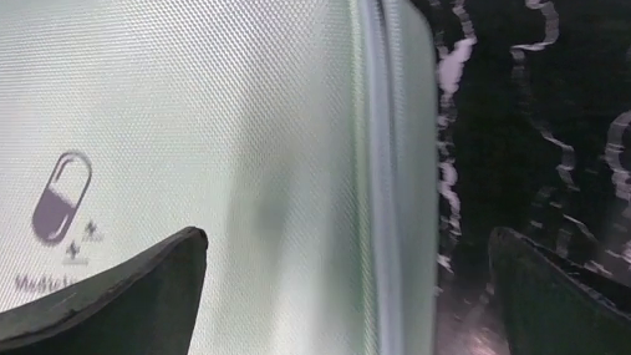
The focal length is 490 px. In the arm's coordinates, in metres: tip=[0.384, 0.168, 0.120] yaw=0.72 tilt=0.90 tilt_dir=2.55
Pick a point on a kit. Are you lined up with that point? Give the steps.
Kit: at (202, 123)
Where the gripper would land if lowered vertically: (360, 237)
Offset right in the image ≈ -0.056 m
Offset up in the image ≈ 0.038 m
Image right, in the arm's axes = (cos(yaw), sin(yaw)) = (cos(0.72), sin(0.72)) = (0.752, 0.659)
Image up, in the arm's axes = (-sin(yaw), cos(yaw)) = (-0.659, 0.752)
Move = offset right * image right + offset up * image up = -0.056 * (0.752, 0.659) + 0.038 * (-0.659, 0.752) = (-0.067, -0.008) m
Goal = tip + move = (0.384, 0.168) + (-0.067, -0.008) = (0.317, 0.160) m
Length of the move = sqrt((-0.067)^2 + (-0.008)^2) = 0.067 m
Lined up (within 0.02 m)? 0.067 >= 0.02, so no
